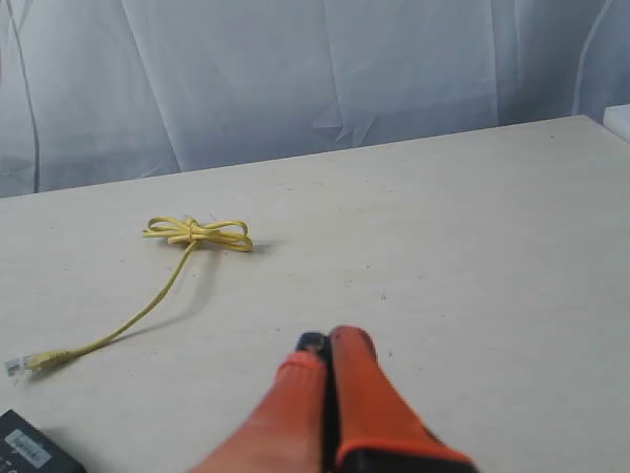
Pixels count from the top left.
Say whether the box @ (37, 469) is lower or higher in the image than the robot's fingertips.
The box @ (37, 469) is lower in the image.
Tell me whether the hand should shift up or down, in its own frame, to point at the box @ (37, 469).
Move down.
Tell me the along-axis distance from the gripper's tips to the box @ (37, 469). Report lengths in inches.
Around 5.1 inches to go.
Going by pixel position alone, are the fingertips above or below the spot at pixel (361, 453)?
In the picture, the fingertips are above the spot at pixel (361, 453).
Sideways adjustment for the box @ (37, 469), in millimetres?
Approximately 167 millimetres to the left.
